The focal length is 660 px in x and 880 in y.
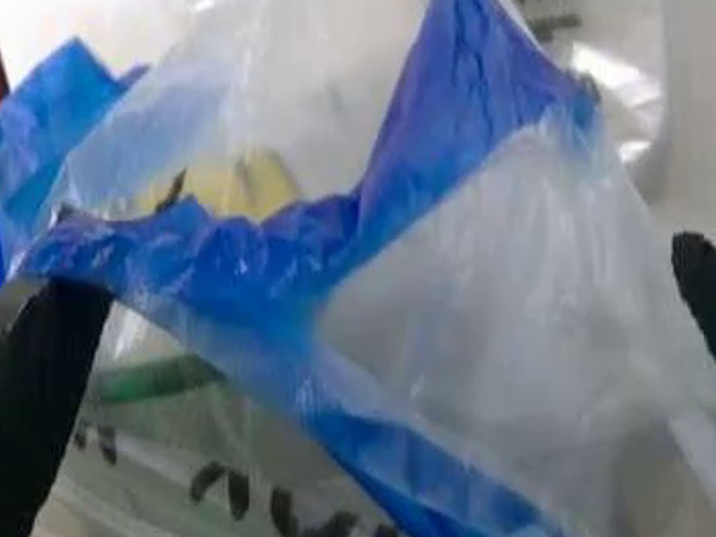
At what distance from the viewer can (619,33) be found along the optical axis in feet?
1.565

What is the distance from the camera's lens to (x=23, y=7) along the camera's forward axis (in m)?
0.912

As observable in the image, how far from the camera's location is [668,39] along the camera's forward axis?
453mm

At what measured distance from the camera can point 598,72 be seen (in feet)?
1.612

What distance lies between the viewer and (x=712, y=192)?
1.659 ft

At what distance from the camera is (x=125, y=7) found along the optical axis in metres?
0.797

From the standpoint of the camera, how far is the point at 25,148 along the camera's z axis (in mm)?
241

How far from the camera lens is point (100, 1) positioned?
817 millimetres
